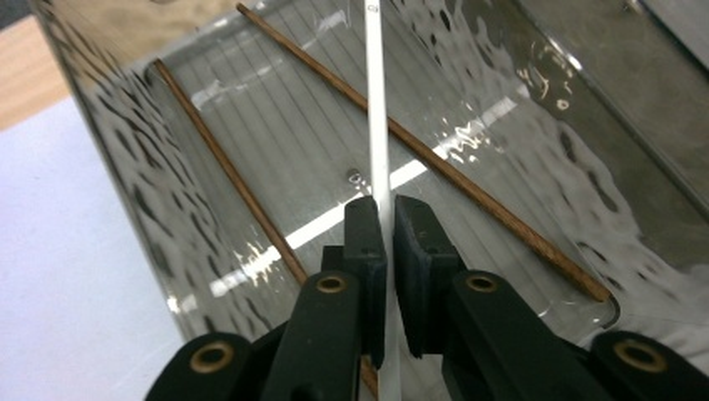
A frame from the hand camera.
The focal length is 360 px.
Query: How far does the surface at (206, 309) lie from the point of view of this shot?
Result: Close to 13.0 cm.
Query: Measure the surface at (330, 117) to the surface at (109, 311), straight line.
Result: 15.7 cm
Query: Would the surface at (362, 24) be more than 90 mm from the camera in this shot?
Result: Yes.
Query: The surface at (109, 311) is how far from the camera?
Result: Around 18.9 cm.
